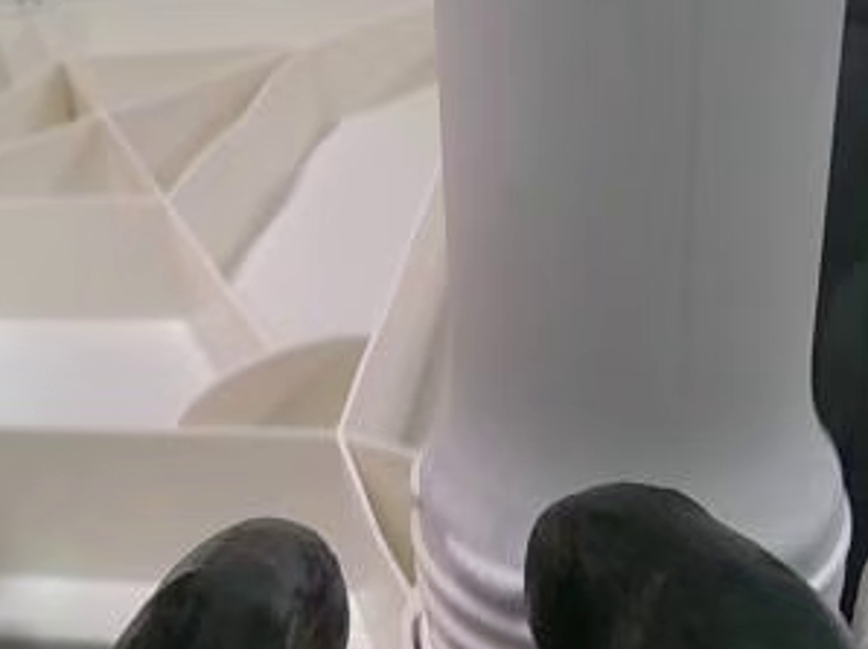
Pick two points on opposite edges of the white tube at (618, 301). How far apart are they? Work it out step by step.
Real size ≈ 3.5 cm
Edges: (453, 299), (814, 305)
Size in the image = √((814 - 453)² + (305 - 299)²) = 361 px
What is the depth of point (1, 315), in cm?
31.6
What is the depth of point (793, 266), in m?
0.11
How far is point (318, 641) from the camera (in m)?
0.09
